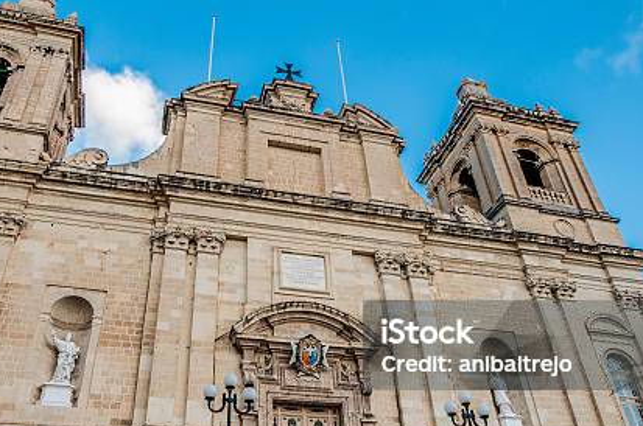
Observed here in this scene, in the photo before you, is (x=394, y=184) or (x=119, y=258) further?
(x=394, y=184)

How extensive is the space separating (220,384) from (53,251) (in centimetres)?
527

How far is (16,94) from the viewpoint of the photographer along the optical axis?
16827mm

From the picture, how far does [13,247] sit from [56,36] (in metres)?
8.64

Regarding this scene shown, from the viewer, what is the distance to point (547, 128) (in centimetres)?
2405

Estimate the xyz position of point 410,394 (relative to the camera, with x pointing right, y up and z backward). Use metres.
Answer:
(2.08, -4.29, -14.00)

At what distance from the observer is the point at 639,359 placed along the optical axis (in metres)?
17.6

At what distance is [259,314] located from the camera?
45.0 ft

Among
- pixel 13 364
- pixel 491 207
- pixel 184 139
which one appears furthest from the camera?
pixel 491 207

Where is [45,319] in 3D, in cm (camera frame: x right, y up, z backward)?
(-624, -241, -1287)

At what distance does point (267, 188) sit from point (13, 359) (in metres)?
7.60

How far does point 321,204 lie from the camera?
1654cm

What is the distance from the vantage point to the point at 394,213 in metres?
17.1

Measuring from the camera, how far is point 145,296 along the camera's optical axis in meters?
13.8

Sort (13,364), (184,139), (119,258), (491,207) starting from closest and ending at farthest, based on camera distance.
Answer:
(13,364) → (119,258) → (184,139) → (491,207)

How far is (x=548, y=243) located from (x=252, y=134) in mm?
9692

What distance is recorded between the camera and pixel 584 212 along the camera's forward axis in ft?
68.5

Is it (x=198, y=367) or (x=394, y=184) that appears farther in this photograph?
(x=394, y=184)

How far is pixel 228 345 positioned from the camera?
13.4 metres

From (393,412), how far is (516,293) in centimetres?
612

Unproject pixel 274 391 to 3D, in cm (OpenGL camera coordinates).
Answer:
(-106, -402, -1312)

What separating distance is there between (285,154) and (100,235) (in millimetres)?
6325

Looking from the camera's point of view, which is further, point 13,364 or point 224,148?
point 224,148
